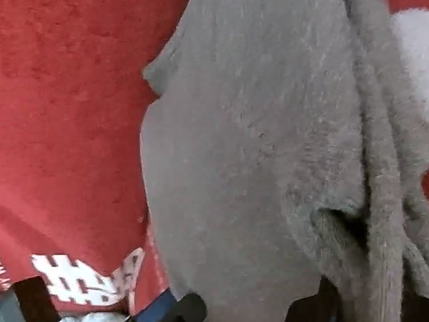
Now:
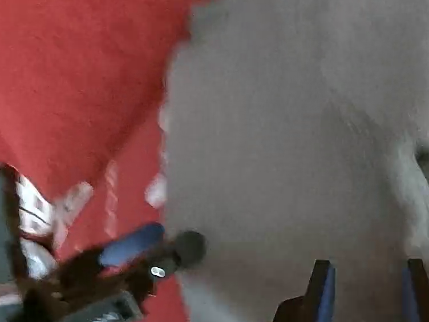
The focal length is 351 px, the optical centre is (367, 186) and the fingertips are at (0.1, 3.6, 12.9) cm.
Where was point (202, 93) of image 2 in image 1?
[163, 158]
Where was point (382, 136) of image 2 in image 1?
[286, 182]
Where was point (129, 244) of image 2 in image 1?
[152, 312]
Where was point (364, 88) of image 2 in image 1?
[263, 123]
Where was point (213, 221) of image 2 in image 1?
[200, 285]
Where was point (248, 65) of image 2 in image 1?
[185, 119]
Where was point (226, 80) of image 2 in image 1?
[175, 139]
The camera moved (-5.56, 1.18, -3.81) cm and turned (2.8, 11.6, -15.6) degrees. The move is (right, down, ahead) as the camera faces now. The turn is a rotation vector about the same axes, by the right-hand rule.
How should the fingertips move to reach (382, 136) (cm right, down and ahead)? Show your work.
Same point in image 1: (286, 182)
Lens distortion: small
Without the rotation = (286, 182) rotated by (-2.8, -11.6, 15.6) degrees = (209, 166)
Disparity in x = 209 - 382 = -173 px
Pixels from centre = 209 - 367 = -158 px
Depth = (focal length * move right - pixels from centre * move ahead) / disparity = (351 * (-5.56) - (-158) * (-3.81)) / (-173) = (-1951.56 - 601.98) / (-173) = -2553.54 / (-173) = 14.8 cm
Right of the camera = (x - centre x) * depth / focal length = (382 - 367) * 14.8 / 351 = 0.6 cm
Down from the camera = (y - centre y) * depth / focal length = (136 - 186) * 14.8 / 351 = -2.1 cm
Offset = (right, down, depth) - fingertips = (0.6, -2.1, 14.8) - (0.1, 3.6, 12.9) = (0.5, -5.7, 1.9) cm
Is that point where the fingertips would close? no
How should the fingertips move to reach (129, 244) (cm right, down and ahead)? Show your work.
Same point in image 1: (152, 312)
Lens distortion: too large to triangulate
Estimated depth ~ 19.0 cm
Right of the camera ~ -15.7 cm
Down from the camera ~ 3.8 cm
Offset = (right, down, depth) - fingertips = (-15.7, 3.8, 19.0) - (0.1, 3.6, 12.9) = (-15.8, 0.2, 6.1) cm
Is that point where the fingertips would close? no
